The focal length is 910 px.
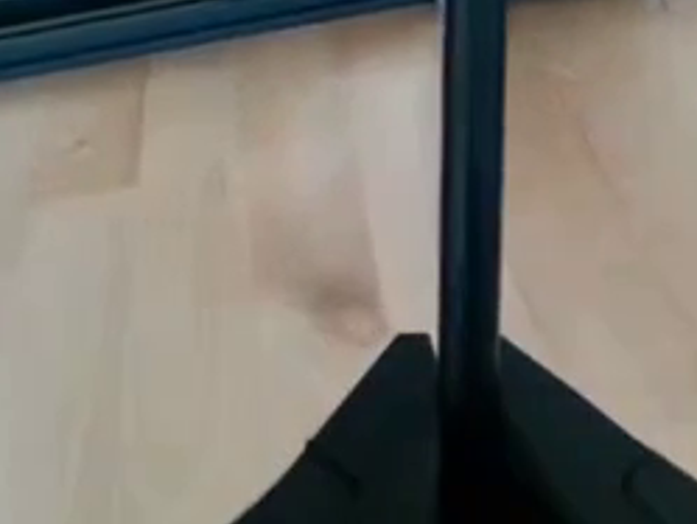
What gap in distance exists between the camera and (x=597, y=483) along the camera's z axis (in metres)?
0.069

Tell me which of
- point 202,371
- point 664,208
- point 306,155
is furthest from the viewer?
point 306,155

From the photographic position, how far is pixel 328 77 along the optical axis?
42.8 cm

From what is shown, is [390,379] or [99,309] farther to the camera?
[99,309]

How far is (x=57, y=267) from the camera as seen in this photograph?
0.361 metres

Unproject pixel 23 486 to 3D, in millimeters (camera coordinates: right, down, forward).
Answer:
(-101, 70, 290)

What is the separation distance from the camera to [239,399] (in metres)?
0.301

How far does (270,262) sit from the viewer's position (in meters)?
0.346

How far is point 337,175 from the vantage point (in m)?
0.375

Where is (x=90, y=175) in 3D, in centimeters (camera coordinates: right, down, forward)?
(-11.3, -3.8, 40.1)

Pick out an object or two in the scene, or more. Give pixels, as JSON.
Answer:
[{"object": "thin dark rod", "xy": [466, 88]}]

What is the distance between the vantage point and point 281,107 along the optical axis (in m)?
0.417

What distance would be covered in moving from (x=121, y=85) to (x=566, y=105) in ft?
0.713

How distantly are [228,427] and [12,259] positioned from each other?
0.133 m

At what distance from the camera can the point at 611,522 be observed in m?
0.064

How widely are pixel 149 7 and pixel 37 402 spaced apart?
0.238m

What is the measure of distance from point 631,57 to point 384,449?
0.369 metres

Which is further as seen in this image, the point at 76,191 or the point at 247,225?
the point at 76,191
